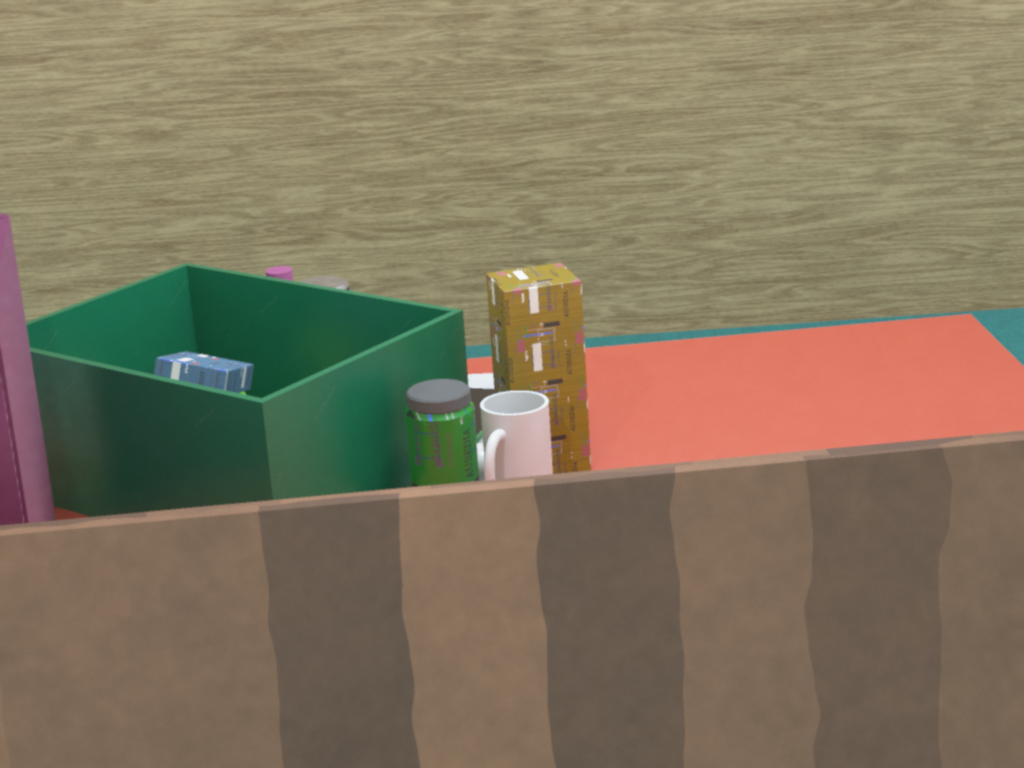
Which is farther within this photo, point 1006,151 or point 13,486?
point 1006,151

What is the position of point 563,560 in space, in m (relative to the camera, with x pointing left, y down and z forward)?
(-0.041, 0.140, 1.588)

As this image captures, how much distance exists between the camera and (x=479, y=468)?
2.035 m

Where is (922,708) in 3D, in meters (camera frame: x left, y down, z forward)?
(-0.340, 0.269, 1.663)

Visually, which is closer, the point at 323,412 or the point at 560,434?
the point at 323,412

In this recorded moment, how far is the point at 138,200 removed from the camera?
15.030 ft

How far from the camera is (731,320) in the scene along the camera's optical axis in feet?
15.488

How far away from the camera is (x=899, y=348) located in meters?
2.375

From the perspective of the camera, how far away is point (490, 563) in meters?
1.583

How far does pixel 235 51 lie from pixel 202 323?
2.296m

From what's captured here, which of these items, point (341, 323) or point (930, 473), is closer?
point (930, 473)

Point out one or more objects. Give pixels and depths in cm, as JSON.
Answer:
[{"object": "box", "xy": [206, 371], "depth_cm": 206.0}, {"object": "jar", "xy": [441, 433], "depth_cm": 193.7}]

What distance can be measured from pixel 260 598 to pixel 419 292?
122.97 inches

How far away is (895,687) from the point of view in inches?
65.11

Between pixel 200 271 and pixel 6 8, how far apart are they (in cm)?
239.4

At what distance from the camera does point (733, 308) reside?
4.711 metres

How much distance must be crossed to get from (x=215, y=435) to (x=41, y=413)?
0.251m

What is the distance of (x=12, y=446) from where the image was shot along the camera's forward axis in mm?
1677
